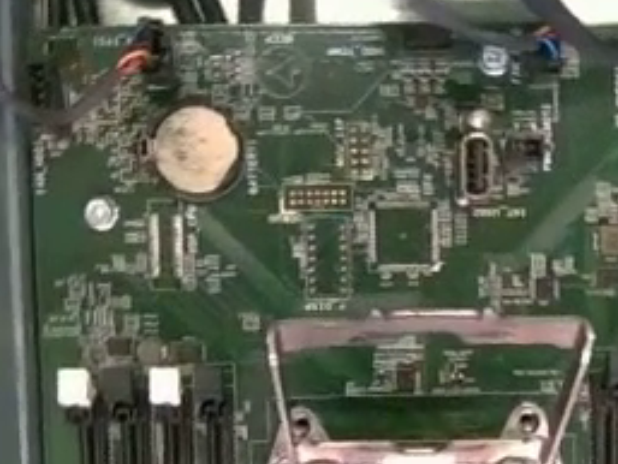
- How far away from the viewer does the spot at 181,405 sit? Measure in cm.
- 22.3 cm
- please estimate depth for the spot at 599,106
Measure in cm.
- 23.3 cm
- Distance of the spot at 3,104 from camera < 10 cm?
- no
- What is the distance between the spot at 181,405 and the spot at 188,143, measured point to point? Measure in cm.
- 6.1 cm
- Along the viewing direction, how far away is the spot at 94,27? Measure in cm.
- 24.1 cm
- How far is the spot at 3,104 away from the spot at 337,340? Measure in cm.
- 9.1 cm
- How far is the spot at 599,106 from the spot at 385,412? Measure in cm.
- 9.1 cm
